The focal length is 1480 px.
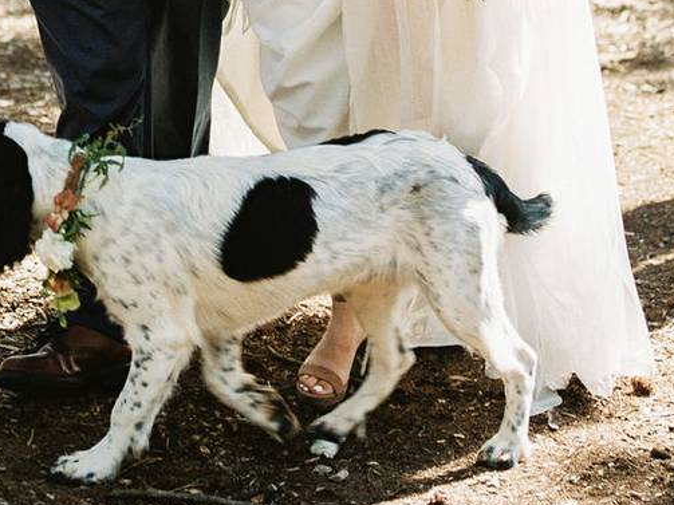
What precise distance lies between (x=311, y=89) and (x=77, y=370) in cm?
119

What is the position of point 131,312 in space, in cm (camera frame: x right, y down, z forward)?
(-58, 17, 419)

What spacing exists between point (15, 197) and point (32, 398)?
3.20 feet

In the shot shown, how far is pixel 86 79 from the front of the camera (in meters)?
4.62

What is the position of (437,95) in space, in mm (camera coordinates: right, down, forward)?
(318, -497, 4714)

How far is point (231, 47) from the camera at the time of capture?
5.11 meters

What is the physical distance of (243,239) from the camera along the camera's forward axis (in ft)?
13.7

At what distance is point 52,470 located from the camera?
426cm

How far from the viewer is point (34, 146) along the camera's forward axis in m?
4.09

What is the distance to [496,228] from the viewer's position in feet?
14.4

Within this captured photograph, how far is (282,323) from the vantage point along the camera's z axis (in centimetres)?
555

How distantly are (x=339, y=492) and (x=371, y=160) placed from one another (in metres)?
0.97

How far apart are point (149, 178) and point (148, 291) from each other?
0.32 m

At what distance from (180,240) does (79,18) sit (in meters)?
0.90

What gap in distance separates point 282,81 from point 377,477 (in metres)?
1.31

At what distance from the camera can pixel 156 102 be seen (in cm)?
492

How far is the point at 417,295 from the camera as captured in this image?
490 centimetres

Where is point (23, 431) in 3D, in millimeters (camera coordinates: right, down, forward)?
(-973, 558, 4570)
